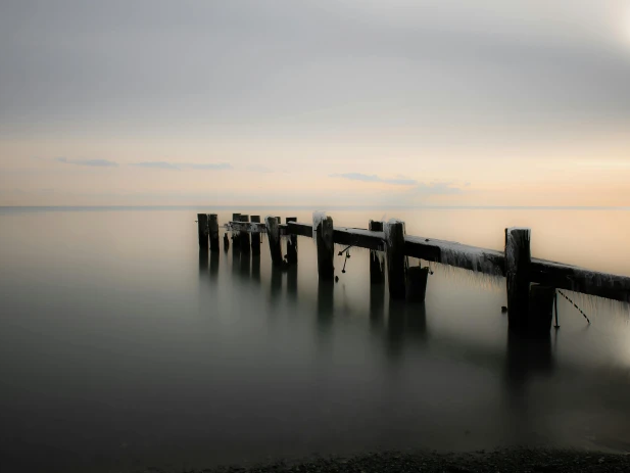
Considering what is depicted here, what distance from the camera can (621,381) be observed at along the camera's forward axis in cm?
580

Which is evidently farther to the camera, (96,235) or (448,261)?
(96,235)

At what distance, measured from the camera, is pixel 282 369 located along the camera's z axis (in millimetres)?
6310

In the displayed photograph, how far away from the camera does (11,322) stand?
916 cm

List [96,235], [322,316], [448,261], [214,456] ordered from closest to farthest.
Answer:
[214,456]
[448,261]
[322,316]
[96,235]

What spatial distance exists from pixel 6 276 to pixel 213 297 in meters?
7.85

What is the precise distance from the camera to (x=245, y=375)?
237 inches

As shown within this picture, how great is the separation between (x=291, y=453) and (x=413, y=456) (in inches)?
37.1

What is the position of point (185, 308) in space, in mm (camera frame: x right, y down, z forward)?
(-2679, 1477, 10390)

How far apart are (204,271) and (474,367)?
11.1 meters

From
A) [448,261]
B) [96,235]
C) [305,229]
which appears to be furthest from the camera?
[96,235]

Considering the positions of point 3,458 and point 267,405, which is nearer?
point 3,458

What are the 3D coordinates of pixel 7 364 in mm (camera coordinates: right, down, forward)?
(-3997, 1660, 6556)

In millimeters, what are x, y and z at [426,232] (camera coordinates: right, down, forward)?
(7193, -260, 32447)

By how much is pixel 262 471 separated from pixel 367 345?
12.8 feet

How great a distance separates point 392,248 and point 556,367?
137 inches

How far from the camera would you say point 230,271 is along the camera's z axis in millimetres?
16001

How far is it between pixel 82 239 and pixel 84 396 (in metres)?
26.2

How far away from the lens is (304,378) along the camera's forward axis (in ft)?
19.7

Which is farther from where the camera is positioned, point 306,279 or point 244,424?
point 306,279

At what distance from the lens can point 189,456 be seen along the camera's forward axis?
3935 millimetres

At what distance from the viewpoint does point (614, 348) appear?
7189 mm

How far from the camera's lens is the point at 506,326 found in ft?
27.5
